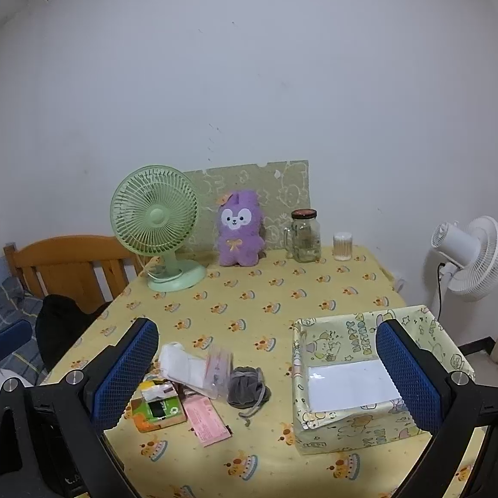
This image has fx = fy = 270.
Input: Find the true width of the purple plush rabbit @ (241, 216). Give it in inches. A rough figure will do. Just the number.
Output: 5
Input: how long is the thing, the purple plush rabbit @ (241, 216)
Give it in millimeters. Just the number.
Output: 226
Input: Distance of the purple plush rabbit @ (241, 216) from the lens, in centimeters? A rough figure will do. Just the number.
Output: 76
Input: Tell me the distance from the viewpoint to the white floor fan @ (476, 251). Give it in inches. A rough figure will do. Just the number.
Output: 25
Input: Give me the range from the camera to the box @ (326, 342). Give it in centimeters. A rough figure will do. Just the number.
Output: 35
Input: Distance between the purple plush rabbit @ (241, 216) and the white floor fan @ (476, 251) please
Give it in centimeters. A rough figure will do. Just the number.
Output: 75
